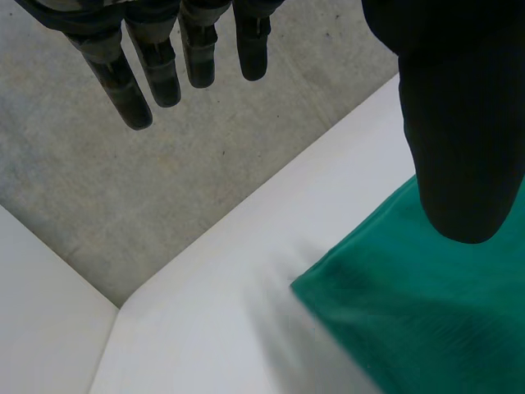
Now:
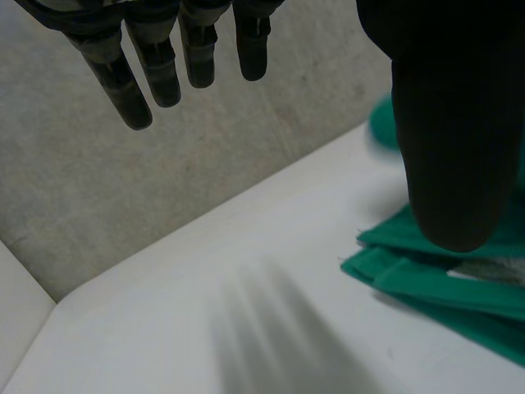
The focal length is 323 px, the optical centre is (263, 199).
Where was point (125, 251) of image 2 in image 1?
[175, 247]
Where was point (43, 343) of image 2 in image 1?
[116, 346]
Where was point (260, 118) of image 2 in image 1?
[289, 86]
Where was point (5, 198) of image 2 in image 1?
[53, 211]
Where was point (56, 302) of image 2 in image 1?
[118, 307]
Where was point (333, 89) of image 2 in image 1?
[360, 41]
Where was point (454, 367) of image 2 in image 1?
out of view
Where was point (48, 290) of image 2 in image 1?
[109, 297]
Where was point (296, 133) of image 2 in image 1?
[329, 95]
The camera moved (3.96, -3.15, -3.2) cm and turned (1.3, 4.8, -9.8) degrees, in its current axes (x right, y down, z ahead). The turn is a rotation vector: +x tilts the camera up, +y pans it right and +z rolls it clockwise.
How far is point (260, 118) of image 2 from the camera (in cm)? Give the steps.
In image 1: (289, 86)
Lens distortion: small
Corrected for the turn = (289, 86) rotated by (-1.3, -4.8, 9.8) degrees = (280, 98)
Disparity in x = 280 - 260 = 20 px
Pixels from centre = 280 - 263 = 17 px
Depth = (focal length * move right - pixels from centre * move ahead) / disparity = (323 * 3.96 - 17 * (-3.2)) / 20 = (1279.08 - (-54.4)) / 20 = 1333.48 / 20 = 66.7 cm
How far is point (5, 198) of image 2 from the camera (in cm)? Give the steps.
In image 1: (53, 211)
Lens distortion: small
Corrected for the turn = (53, 211) rotated by (-1.3, -4.8, 9.8) degrees = (13, 179)
Disparity in y = 179 - 198 = -19 px
Pixels from centre = 179 - 199 = -20 px
Depth = (focal length * move down - pixels from centre * move ahead) / disparity = (323 * (-3.15) - (-20) * (-3.2)) / (-19) = (-1017.45 - 64) / (-19) = -1081.45 / (-19) = 56.9 cm
